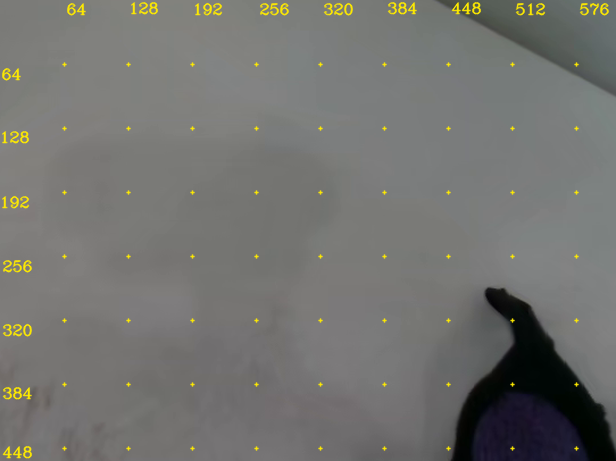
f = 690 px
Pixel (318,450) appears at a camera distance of 0.246 m.
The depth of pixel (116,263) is 0.274 m.
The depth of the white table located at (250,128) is 0.310 m.
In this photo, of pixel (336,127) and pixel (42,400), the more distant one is pixel (336,127).
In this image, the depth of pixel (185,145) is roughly 0.303 m.
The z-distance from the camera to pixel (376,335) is 0.267 m.
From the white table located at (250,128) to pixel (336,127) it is 0.039 m.
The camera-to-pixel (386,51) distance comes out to 0.339 m.
